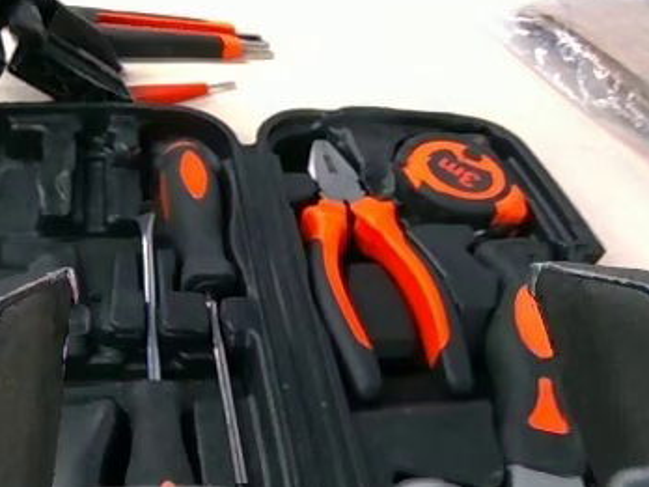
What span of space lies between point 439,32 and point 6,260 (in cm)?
35.9

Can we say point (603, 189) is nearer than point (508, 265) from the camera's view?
No

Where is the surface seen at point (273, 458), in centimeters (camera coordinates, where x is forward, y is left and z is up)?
(23.2, 1.6, -6.8)

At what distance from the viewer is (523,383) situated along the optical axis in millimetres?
268

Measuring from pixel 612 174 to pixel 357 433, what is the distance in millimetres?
273

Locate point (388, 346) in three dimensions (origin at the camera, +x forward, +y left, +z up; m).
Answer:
(0.279, -0.024, -0.038)

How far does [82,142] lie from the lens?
330mm

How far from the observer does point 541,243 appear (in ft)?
1.096

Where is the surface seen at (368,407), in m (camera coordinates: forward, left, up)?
(0.256, -0.015, -0.057)

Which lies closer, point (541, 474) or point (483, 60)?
point (541, 474)

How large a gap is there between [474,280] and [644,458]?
0.749 ft

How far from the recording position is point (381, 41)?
1.659 feet

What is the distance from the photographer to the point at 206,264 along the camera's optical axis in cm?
28.2

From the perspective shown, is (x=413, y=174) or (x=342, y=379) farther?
(x=413, y=174)

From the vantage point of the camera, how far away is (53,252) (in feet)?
0.961

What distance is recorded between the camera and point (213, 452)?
0.235m

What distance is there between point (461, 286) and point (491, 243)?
3.4cm

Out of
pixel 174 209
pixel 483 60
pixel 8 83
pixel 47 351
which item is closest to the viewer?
pixel 47 351

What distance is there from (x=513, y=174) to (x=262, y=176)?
0.416 feet

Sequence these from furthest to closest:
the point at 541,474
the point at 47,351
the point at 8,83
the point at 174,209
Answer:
the point at 8,83
the point at 174,209
the point at 541,474
the point at 47,351

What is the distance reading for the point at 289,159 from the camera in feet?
1.185

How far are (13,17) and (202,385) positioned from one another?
194 millimetres

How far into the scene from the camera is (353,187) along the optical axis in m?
0.340
